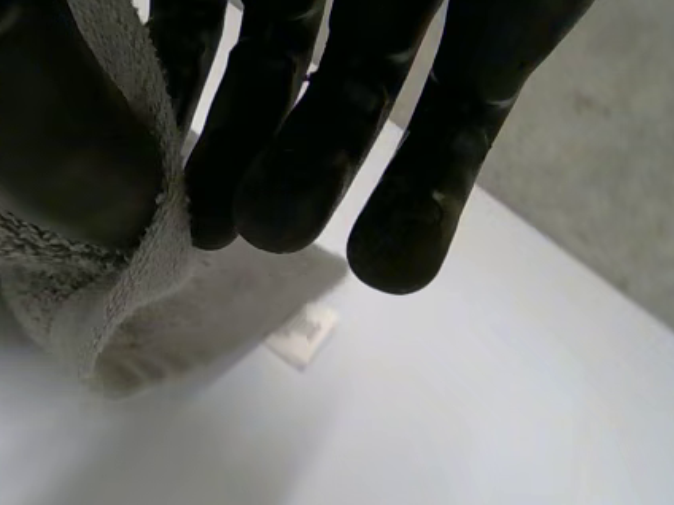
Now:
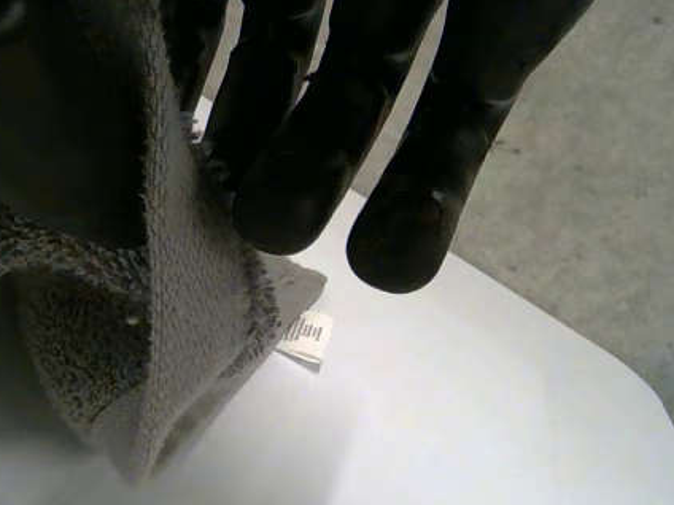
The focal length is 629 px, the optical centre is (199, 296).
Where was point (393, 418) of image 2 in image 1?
[407, 437]
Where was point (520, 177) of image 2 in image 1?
[606, 141]
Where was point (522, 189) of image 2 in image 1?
[606, 155]
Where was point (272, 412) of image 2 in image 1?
[280, 436]
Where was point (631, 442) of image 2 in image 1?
out of view
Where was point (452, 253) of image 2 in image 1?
[519, 216]
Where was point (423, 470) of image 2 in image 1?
[427, 496]
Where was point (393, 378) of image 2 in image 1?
[416, 389]
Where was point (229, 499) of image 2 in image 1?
out of view
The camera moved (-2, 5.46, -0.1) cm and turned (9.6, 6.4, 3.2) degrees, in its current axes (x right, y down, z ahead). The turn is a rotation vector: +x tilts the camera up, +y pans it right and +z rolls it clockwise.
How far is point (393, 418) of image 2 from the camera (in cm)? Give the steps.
In image 1: (407, 437)
Lens distortion: small
With the camera's turn undone = (407, 437) rotated by (-9.6, -6.4, -3.2) degrees = (351, 536)
Disparity in y = 536 - 418 = 118 px
Pixels from centre = 536 - 296 = 240 px
Depth = (focal length * move down - pixels from centre * move ahead) / disparity = (629 * 5.46 - 240 * (-0.1)) / 118 = (3434.34 - (-24)) / 118 = 3458.34 / 118 = 29.3 cm
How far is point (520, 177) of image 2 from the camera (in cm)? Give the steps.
In image 1: (606, 141)
Lens distortion: small
With the camera's turn undone = (606, 141) rotated by (-9.6, -6.4, -3.2) degrees = (498, 237)
Disparity in y = 237 - 177 = 60 px
Pixels from centre = 237 - 296 = -59 px
Depth = (focal length * move down - pixels from centre * move ahead) / disparity = (629 * 5.46 - (-59) * (-0.1)) / 60 = (3434.34 - 5.9) / 60 = 3428.44 / 60 = 57.1 cm
